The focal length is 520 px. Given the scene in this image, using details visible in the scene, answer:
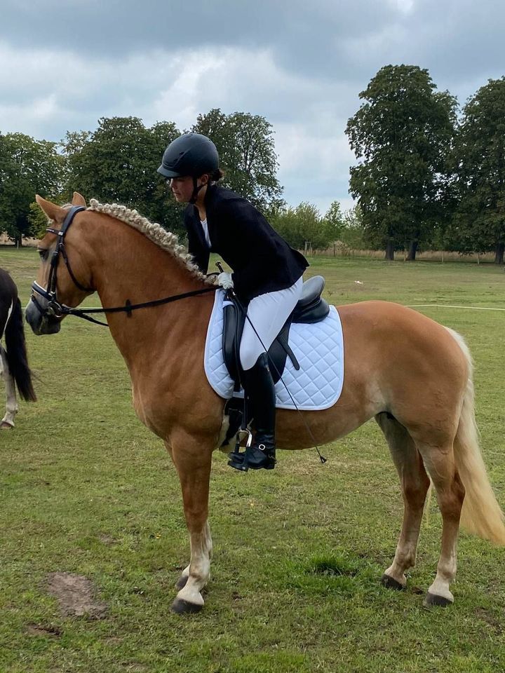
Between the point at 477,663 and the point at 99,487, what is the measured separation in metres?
3.71

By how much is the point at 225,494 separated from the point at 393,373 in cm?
244

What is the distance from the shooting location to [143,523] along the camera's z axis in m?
4.60

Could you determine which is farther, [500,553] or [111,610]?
[500,553]

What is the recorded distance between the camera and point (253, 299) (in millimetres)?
3479

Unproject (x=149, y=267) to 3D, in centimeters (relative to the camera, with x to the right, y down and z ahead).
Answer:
(-71, -48, 357)

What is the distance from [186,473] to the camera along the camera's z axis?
11.6ft

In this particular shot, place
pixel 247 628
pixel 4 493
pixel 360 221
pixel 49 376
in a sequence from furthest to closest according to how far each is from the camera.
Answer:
pixel 360 221 → pixel 49 376 → pixel 4 493 → pixel 247 628

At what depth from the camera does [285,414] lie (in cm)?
360

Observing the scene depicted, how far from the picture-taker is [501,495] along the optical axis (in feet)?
17.0

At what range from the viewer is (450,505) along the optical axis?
3.72 meters

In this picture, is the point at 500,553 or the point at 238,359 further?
the point at 500,553

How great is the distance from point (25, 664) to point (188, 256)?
2.66 metres

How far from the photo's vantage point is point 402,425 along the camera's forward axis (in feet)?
12.9

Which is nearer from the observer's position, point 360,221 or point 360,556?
point 360,556

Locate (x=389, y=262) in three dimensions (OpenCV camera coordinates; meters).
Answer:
(13.19, -7.12, 49.72)

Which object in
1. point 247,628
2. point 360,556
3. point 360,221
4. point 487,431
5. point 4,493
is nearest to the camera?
point 247,628

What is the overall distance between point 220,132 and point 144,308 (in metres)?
59.7

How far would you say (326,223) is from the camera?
75375 millimetres

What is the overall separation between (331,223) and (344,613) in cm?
7834

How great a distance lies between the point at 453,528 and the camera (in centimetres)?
372

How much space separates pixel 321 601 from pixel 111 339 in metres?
10.8

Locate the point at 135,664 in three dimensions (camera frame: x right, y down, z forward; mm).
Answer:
(-679, 1894, 2986)
